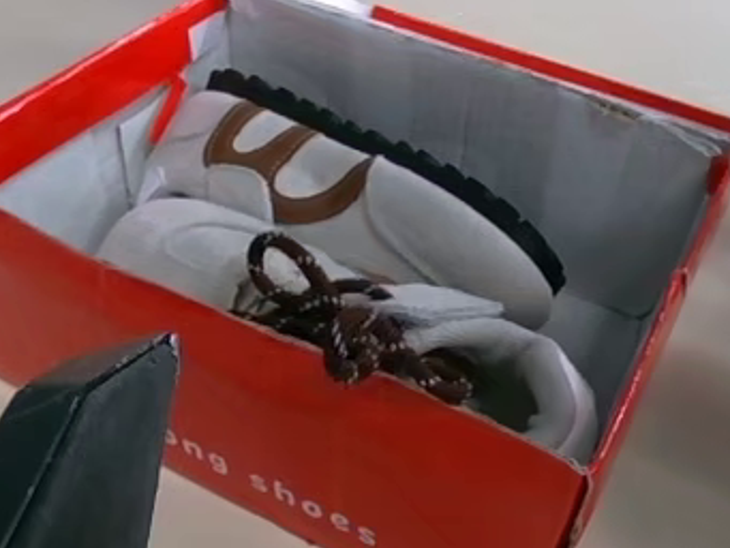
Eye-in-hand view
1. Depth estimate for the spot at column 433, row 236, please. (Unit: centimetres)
26.5 centimetres.
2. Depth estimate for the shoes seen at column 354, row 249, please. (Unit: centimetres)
27.4 centimetres.
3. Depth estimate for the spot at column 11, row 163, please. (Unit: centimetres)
25.8 centimetres.
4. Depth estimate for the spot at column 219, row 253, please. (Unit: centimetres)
25.3 centimetres.
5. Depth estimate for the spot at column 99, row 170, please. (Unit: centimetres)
28.9 centimetres.
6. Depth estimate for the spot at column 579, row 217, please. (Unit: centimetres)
29.4 centimetres.
